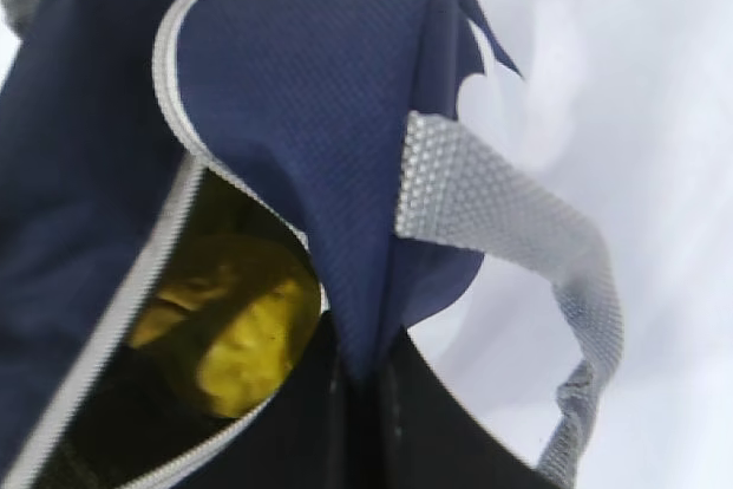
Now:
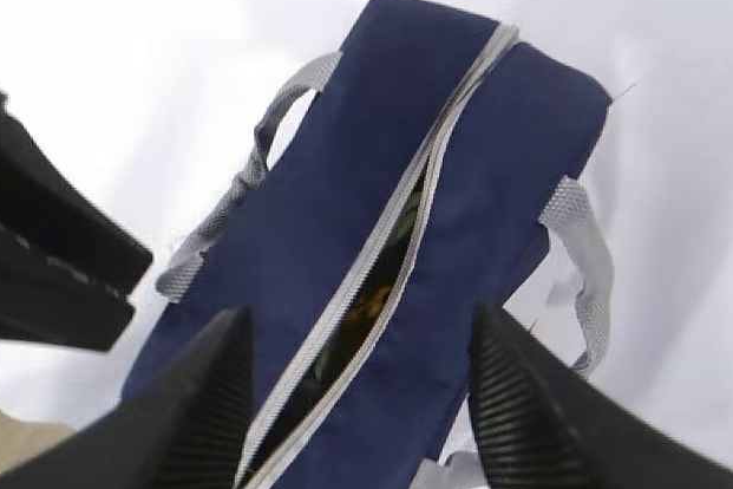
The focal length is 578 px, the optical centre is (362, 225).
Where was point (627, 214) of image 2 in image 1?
[572, 148]
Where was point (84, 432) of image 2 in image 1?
on the gripper
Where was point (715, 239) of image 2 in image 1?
[668, 183]
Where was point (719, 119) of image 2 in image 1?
[691, 37]
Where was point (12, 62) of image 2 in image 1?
out of view
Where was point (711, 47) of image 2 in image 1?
out of view
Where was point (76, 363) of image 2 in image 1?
out of view
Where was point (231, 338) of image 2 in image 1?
on the gripper
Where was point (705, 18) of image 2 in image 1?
out of view
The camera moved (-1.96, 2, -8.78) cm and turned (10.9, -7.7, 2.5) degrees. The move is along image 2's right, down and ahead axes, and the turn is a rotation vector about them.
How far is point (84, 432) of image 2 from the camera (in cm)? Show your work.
Same point in image 1: it moves with the camera, so can't triangulate
Estimated depth ~ 7.5 cm
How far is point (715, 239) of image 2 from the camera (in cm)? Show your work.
Same point in image 1: (668, 183)
Lens distortion: small
With the camera's turn undone = (668, 183) rotated by (-10.9, 7.7, -2.5) degrees = (777, 278)
Shift in x = 777 - 715 = 62 px
Pixels from centre = 777 - 362 = 415 px
Depth = (focal length * move right - pixels from centre * move ahead) / shift = (578 * (-1.96) - 415 * (-8.78)) / 62 = (-1132.88 - (-3643.7)) / 62 = 2510.82 / 62 = 40.5 cm
